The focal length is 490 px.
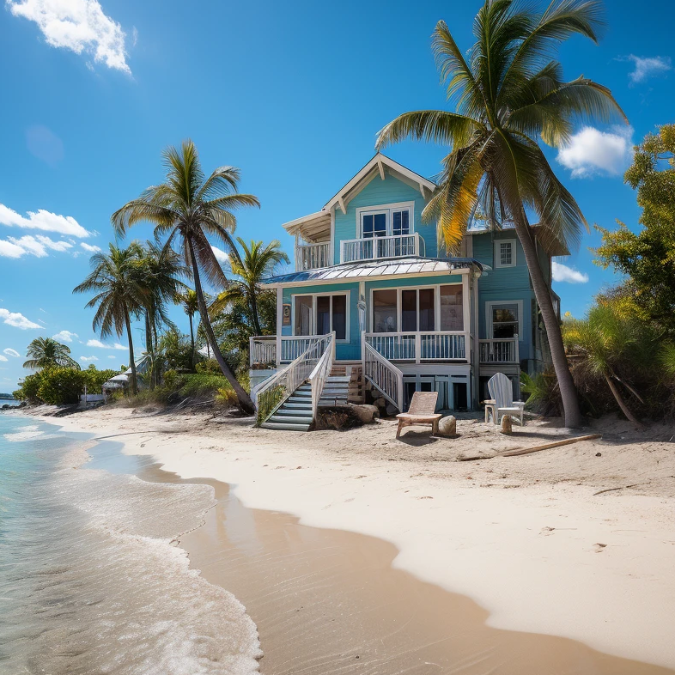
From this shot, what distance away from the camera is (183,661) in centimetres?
257

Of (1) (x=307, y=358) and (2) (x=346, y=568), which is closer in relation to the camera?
(2) (x=346, y=568)

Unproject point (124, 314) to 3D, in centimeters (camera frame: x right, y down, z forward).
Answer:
(-1333, -137, 3064)

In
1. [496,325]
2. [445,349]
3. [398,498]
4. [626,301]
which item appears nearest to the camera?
[398,498]

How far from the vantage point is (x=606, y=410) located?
11.0 m

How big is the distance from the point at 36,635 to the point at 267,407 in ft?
36.6

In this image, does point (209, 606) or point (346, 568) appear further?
point (346, 568)

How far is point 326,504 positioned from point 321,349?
37.2 ft

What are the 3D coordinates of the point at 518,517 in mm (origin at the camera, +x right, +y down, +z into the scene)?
(1753, 1753, 4715)

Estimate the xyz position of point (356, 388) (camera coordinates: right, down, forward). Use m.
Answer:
(0.60, 1.63, 15.49)

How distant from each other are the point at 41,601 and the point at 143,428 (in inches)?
629

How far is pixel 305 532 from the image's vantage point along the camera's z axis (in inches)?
192

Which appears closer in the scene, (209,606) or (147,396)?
(209,606)

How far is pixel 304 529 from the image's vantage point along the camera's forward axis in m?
4.99

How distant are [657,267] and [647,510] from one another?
689 cm

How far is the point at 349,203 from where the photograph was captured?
20451 mm

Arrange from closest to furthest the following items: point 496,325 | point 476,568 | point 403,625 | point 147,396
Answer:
1. point 403,625
2. point 476,568
3. point 496,325
4. point 147,396

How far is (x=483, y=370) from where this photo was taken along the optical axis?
17.9m

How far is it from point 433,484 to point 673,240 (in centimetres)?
707

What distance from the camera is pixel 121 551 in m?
4.57

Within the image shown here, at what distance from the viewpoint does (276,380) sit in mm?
14413

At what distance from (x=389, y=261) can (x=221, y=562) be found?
15.3 meters

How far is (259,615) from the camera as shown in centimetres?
312
